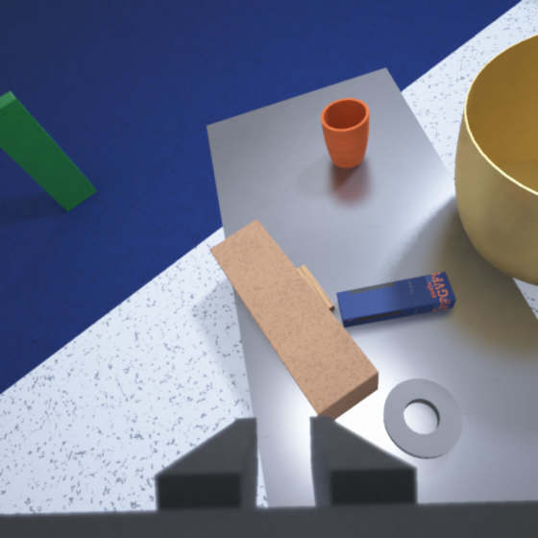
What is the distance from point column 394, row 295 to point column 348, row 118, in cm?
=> about 27.0 centimeters
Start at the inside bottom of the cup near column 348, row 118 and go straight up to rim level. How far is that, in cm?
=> about 7.1 centimeters
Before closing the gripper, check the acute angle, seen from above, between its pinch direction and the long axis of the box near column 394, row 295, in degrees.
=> about 5°
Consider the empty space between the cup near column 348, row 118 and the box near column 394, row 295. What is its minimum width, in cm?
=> about 19.7 centimeters
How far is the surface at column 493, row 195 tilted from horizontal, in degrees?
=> about 88°
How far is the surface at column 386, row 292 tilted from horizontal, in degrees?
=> about 0°
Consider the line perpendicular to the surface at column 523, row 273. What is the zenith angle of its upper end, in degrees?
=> about 72°
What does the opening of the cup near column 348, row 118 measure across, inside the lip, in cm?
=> about 5.5 centimeters
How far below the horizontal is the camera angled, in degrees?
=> about 57°
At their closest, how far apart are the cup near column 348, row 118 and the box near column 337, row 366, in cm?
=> about 15.6 centimeters
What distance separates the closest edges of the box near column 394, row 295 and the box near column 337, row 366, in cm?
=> about 1.2 centimeters
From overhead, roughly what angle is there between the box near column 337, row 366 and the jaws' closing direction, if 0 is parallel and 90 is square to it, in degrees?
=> about 60°
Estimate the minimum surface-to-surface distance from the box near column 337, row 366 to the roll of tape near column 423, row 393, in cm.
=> about 1.2 centimeters
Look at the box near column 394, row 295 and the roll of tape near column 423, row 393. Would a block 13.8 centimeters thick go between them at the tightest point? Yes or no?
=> no
